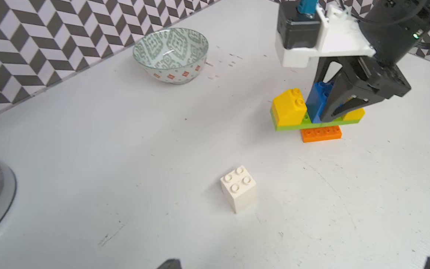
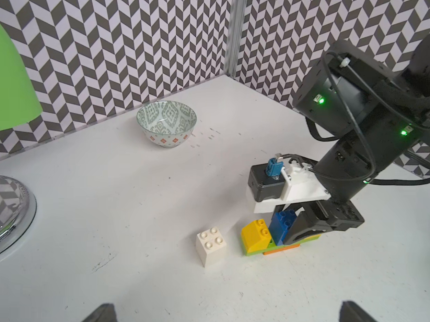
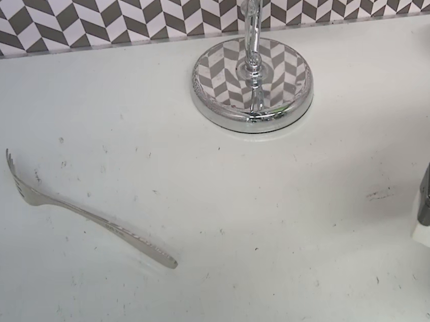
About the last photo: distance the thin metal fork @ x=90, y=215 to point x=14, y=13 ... 26.1 centimetres
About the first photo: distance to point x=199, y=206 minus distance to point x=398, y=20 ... 14.1 centimetres
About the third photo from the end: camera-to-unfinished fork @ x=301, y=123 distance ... 31.2 centimetres
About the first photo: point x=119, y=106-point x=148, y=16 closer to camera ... Point x=119, y=106
